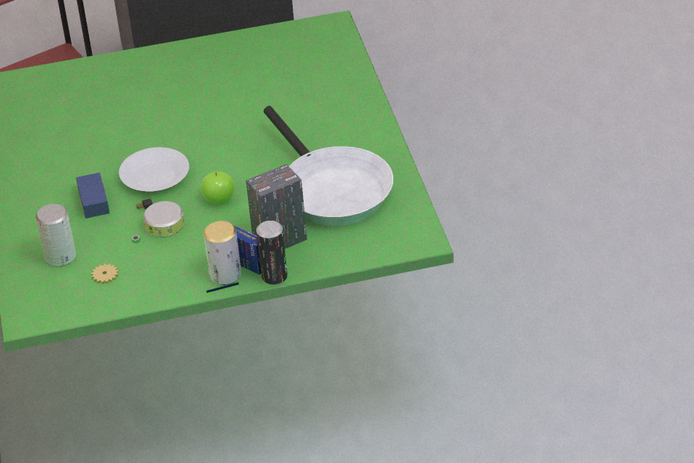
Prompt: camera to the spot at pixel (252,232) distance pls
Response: 3.81 m.

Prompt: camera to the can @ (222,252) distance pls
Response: 3.67 m.

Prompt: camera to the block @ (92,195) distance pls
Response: 3.92 m.

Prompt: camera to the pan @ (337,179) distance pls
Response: 3.96 m.

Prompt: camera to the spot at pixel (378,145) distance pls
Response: 4.05 m.

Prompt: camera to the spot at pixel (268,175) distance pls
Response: 3.73 m.

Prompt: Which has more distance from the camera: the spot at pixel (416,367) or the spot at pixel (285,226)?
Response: The spot at pixel (416,367) lies farther out.

